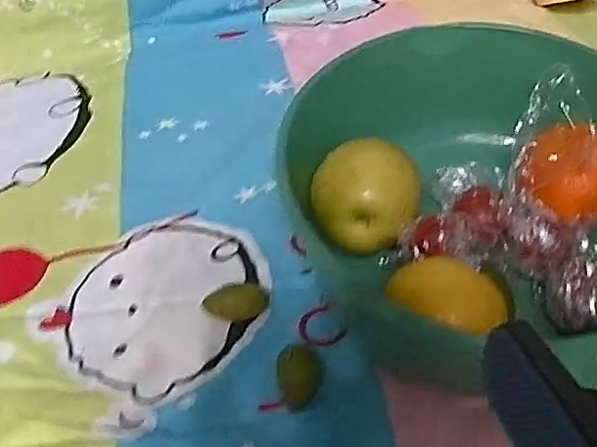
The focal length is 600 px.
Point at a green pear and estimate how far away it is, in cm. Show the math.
Position in the image: (366, 194)
Edges: (322, 160), (406, 228)
Size in pixels = sqrt((406 - 322)**2 + (228 - 160)**2) = 108 px
Actual size ~ 5.2 cm
Distance from the camera = focal length * actual size / size in pixels = 600 * 5.2 / 108 = 28.9 cm
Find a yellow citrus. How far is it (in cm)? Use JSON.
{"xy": [449, 294], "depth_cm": 22.6}
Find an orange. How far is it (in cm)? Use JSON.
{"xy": [576, 169], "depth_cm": 26.2}
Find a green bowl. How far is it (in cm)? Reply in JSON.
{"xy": [435, 50], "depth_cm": 32.4}
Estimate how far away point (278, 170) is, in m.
0.252
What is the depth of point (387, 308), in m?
0.195
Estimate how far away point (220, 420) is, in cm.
24.3
